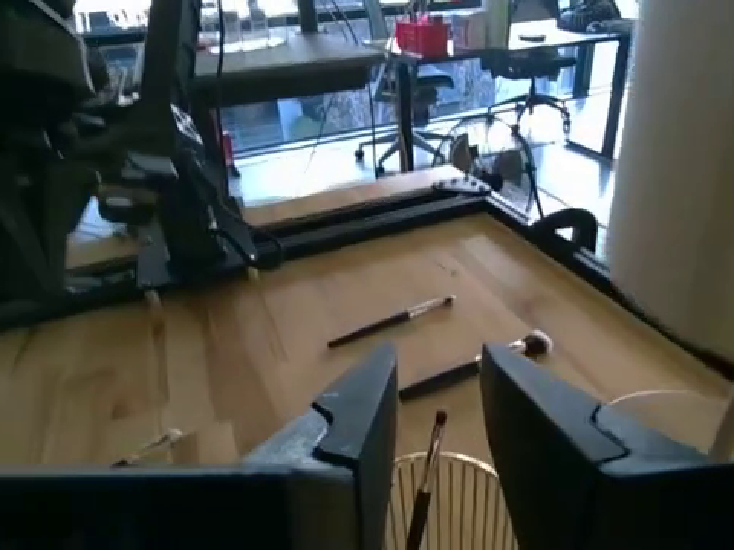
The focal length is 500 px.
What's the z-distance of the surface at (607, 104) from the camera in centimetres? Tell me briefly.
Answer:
Somewhere near 302.0 centimeters.
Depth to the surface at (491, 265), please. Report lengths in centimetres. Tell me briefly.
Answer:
Close to 54.6 centimeters.
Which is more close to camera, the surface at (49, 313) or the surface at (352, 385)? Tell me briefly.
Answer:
Pretty sure it's the surface at (352, 385).
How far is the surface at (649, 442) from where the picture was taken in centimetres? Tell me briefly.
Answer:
About 6.3 centimeters.
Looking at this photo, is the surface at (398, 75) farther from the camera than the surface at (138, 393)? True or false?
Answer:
True.
